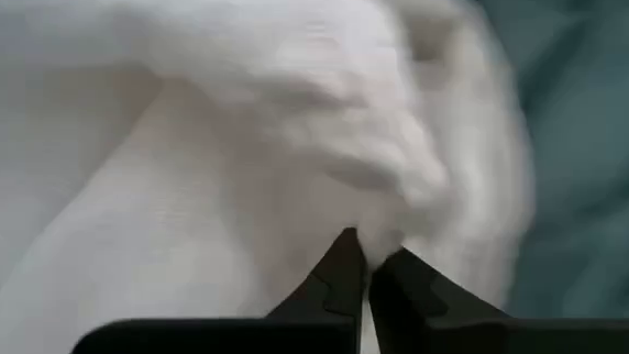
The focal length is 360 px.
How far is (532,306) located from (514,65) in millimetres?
111

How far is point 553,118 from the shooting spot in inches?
5.91

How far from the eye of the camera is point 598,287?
134 mm

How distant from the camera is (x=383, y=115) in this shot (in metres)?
0.131

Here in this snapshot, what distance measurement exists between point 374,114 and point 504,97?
7.0cm

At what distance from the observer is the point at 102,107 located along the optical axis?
16.4 centimetres

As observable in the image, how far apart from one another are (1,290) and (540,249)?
8.60 inches

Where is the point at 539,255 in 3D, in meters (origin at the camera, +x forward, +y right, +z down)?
(0.142, 0.093, 0.033)

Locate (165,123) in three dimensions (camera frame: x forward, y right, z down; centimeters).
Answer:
(16.1, -6.6, -2.4)

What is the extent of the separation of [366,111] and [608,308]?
121 mm

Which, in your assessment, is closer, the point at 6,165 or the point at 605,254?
the point at 605,254

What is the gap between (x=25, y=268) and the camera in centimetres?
14.6

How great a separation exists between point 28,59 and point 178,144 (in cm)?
7.1

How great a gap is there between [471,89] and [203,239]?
0.425ft

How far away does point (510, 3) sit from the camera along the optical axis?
18.3 cm

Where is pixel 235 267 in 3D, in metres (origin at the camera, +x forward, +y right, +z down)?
(0.144, -0.032, 0.037)

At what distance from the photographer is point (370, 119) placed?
0.429 ft

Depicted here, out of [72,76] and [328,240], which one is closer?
[328,240]

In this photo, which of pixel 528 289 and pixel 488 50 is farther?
pixel 488 50

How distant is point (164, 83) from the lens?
15.9 cm

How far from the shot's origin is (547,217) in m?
0.147
